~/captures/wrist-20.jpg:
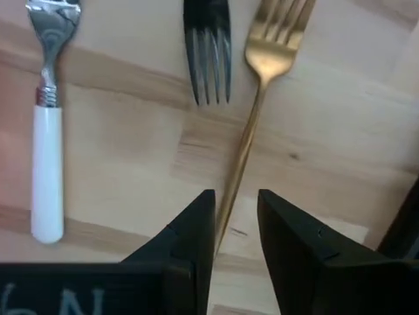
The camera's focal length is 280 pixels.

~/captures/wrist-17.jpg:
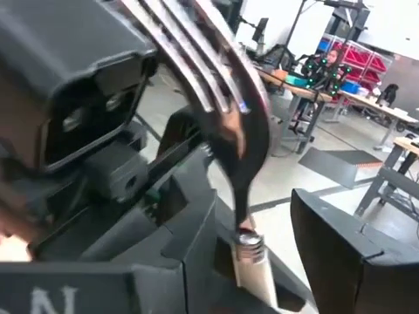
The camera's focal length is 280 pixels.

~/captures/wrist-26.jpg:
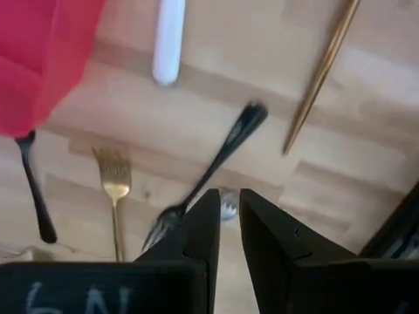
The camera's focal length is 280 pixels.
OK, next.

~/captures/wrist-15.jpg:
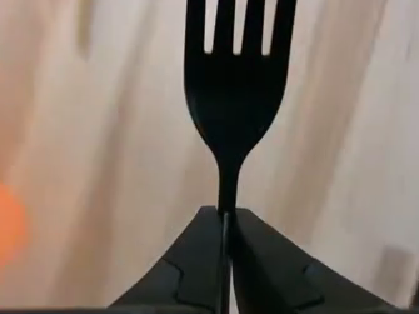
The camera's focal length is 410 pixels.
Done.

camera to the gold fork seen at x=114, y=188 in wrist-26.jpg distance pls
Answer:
260 mm
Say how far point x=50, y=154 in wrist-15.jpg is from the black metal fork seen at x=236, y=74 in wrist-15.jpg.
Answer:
154 mm
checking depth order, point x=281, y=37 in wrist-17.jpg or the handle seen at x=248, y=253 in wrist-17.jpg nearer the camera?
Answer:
the handle seen at x=248, y=253 in wrist-17.jpg
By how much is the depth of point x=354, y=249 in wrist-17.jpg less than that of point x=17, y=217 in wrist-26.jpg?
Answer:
234 mm
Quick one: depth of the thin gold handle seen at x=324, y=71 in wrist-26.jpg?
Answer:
193 mm
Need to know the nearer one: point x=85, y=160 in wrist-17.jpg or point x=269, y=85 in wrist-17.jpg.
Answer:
point x=85, y=160 in wrist-17.jpg
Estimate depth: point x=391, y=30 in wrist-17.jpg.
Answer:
5214 mm
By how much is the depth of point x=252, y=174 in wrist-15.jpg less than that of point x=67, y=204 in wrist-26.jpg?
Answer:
54 mm
